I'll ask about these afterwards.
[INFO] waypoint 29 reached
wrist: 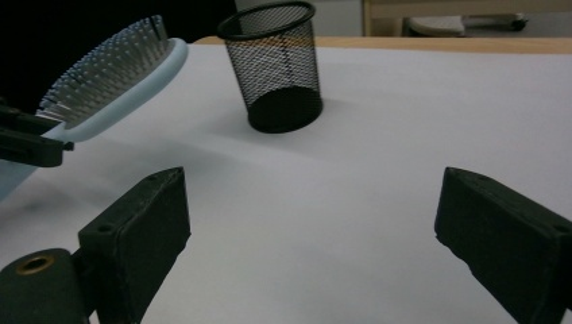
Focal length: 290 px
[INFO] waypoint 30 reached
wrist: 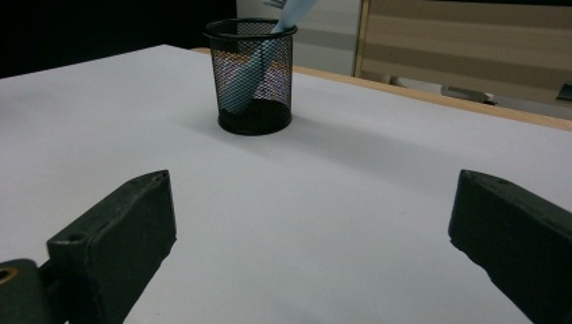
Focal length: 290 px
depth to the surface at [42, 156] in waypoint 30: 268mm
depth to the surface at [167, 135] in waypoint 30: 304mm
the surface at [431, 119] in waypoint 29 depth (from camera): 261mm
